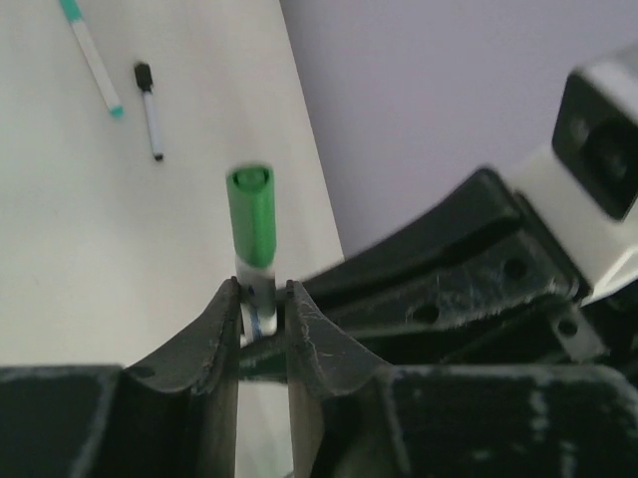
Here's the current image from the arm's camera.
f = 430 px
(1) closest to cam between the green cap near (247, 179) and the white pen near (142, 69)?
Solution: green cap
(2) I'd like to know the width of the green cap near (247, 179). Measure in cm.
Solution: 1.1
